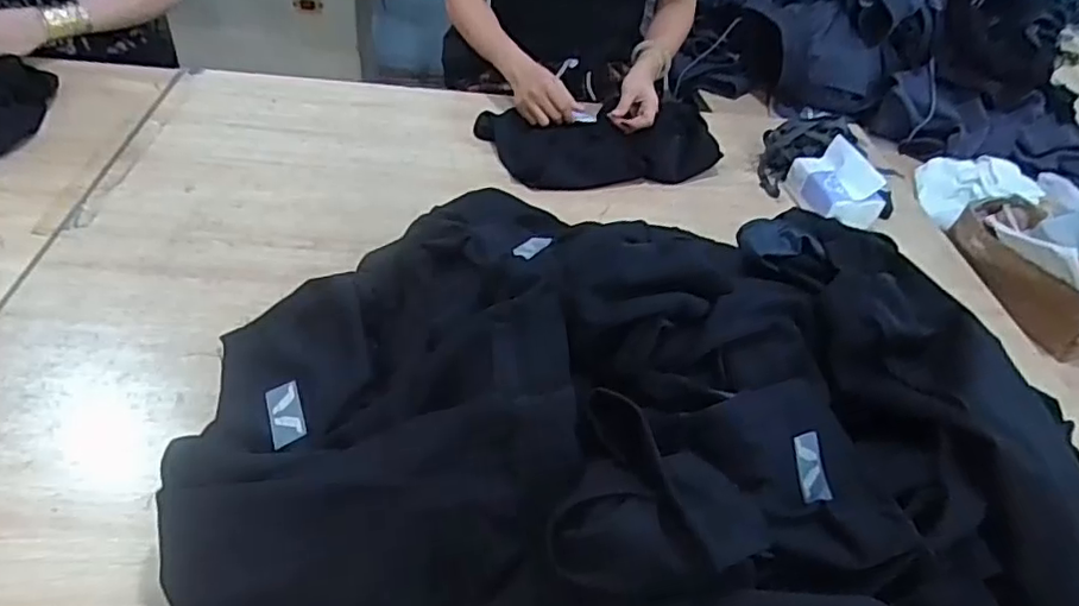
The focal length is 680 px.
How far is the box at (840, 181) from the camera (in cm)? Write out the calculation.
Endpoints: (796, 158), (871, 228)
Actual size ≈ 15.1 cm
Size in pixels = √((871 - 796)² + (228 - 158)²) = 103 px
Depth = focal length · actual size / size in pixels = 680 · 15.1 / 103 = 99.7 cm
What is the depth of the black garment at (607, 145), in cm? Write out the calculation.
Endpoints: (476, 137), (708, 125)
Actual size ≈ 36.4 cm
Size in pixels = √((708 - 476)² + (137 - 125)²) = 232 px
Depth = focal length · actual size / size in pixels = 680 · 36.4 / 232 = 106.7 cm
